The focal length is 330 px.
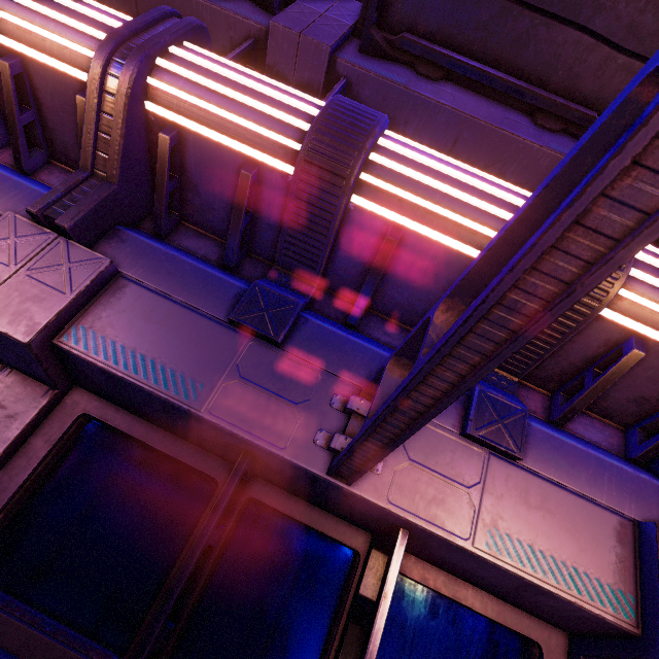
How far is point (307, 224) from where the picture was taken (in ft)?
8.12

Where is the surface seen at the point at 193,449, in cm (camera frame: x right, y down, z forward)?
(-104, 92, 252)

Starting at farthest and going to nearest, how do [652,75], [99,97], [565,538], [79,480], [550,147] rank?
[550,147] → [79,480] → [99,97] → [565,538] → [652,75]

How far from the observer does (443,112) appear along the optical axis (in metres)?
4.36

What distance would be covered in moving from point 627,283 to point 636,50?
3734 mm

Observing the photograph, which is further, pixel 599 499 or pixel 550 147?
pixel 550 147

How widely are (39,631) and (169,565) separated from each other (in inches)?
28.1

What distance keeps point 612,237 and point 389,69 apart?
16.6 ft

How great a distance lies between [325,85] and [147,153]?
3159mm

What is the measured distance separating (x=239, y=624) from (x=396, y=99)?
5.76 meters

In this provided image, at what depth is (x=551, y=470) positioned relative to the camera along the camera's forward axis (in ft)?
7.66

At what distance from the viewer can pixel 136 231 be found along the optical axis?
2.74 metres

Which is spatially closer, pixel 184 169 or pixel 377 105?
pixel 184 169

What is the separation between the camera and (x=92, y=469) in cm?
251

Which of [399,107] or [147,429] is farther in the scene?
[399,107]

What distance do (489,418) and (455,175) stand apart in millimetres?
1712

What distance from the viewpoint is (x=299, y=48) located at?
4.34 metres

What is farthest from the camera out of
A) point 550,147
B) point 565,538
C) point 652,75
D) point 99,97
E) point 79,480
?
point 550,147

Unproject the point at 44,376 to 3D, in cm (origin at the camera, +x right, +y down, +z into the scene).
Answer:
(-199, 33, 230)

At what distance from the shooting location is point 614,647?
209 cm

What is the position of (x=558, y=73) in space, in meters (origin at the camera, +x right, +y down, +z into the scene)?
(2.92, -3.26, 4.20)

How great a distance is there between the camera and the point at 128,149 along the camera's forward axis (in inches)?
96.0

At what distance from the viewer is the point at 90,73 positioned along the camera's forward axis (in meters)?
2.25
